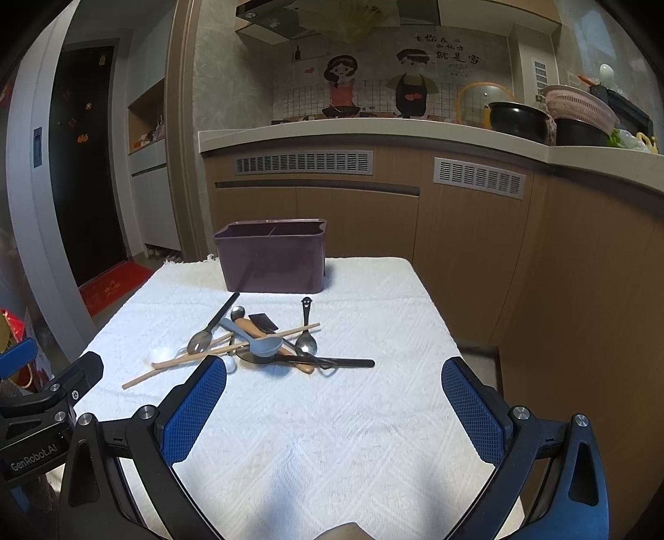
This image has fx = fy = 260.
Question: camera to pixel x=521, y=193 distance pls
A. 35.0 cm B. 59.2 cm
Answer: B

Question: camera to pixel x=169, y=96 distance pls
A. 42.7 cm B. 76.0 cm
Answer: B

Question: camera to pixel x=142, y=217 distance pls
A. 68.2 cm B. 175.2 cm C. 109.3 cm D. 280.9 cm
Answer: B

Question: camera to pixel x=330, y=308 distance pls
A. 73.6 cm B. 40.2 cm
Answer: B

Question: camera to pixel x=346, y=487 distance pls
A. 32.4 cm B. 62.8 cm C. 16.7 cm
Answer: C

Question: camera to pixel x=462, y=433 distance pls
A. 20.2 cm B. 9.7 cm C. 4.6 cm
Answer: A

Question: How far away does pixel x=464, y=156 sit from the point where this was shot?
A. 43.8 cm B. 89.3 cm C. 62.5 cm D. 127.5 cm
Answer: C

